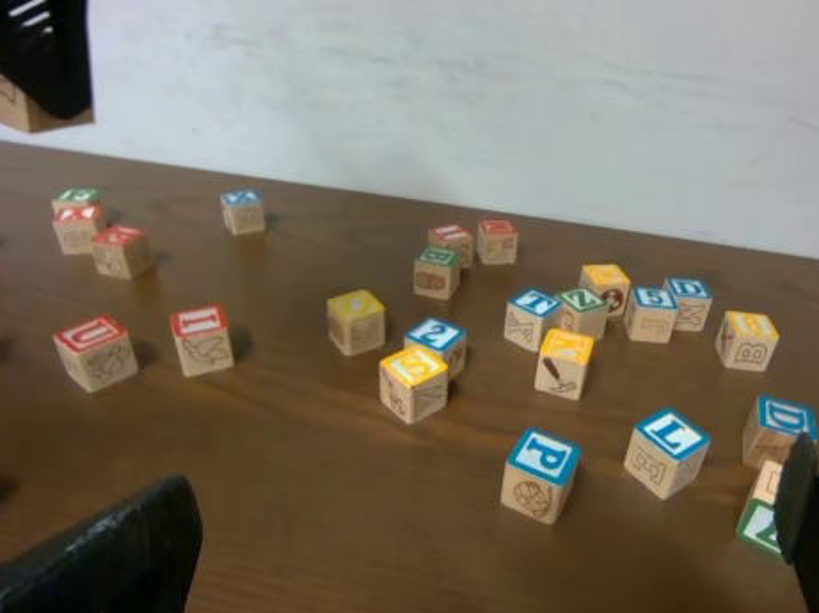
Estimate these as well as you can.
how far forward must the claw go to be level with the cube at (539, 473)
Roughly is fine.
Answer: Counting only the direction the gripper points, the cube at (539, 473) is ahead of the jaw tips by 151 mm.
What's the left-right separation from the fingertips to the cube at (539, 473)? Roughly is fine.
Answer: Compared with the fingertips, the cube at (539, 473) sits off to the side by 25 mm right.
